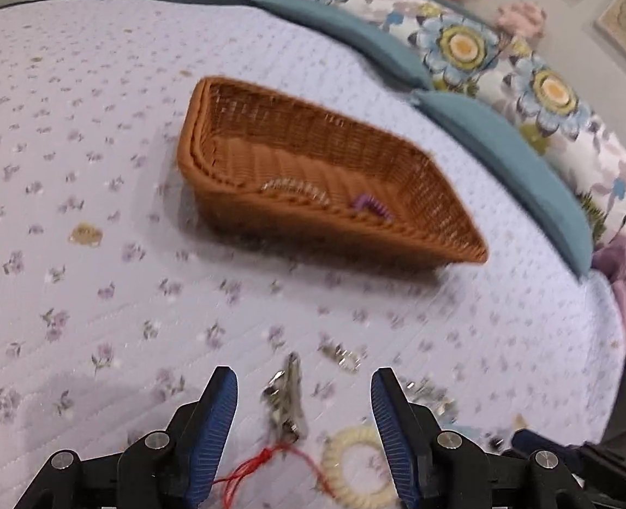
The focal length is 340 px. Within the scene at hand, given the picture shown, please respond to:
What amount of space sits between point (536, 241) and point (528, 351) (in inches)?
15.77

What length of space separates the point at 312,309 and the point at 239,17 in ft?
3.075

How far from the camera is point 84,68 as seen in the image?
0.308 m

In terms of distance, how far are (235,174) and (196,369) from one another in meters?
0.175

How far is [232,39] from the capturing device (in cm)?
60.3

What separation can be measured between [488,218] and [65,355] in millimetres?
642

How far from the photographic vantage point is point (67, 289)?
153 mm

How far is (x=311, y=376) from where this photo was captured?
0.198 meters

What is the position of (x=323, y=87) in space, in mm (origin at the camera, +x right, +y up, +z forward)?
(24, 353, 648)

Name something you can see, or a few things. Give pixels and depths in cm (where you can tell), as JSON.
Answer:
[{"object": "brown wicker basket", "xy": [314, 171], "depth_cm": 34.6}, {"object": "cream coil hair tie", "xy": [357, 466]}, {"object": "silver hair clip", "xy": [283, 397], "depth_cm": 17.9}, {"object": "clear bead bracelet", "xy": [294, 188]}]

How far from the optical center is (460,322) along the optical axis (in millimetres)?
310

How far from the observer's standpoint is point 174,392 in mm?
151

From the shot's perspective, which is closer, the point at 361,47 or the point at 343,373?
the point at 343,373

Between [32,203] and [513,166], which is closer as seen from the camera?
[32,203]

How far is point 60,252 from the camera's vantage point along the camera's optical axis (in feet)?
0.538

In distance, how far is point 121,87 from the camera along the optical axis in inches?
12.36

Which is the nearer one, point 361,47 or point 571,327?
point 571,327

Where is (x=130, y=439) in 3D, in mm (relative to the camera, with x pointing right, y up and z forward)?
(-86, -85, 123)
